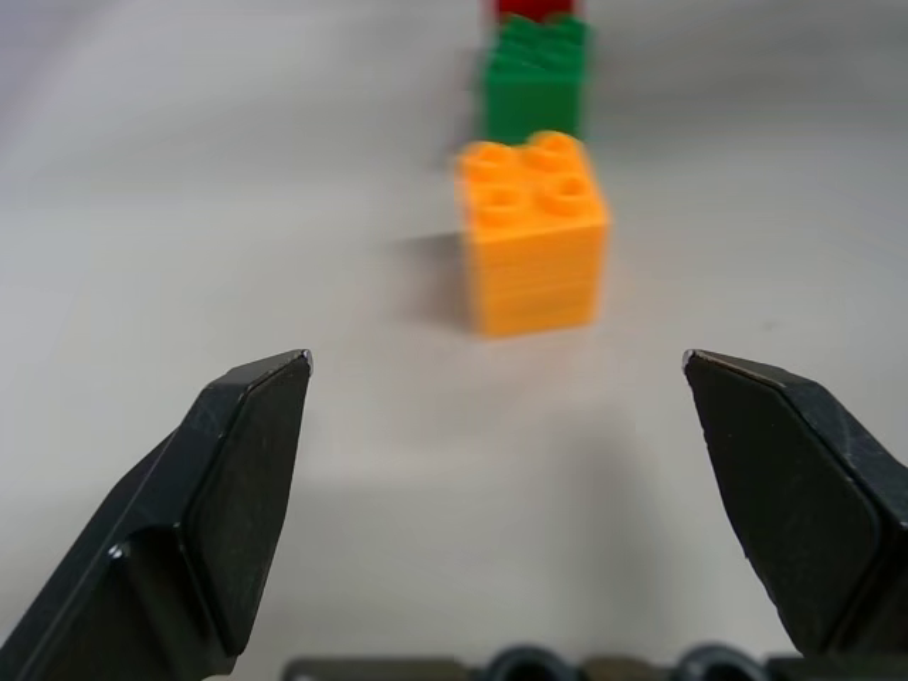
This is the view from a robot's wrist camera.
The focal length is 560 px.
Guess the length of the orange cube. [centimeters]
4.6cm.
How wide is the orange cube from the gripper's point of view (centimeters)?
3.1cm.
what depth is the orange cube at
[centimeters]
12.7cm.
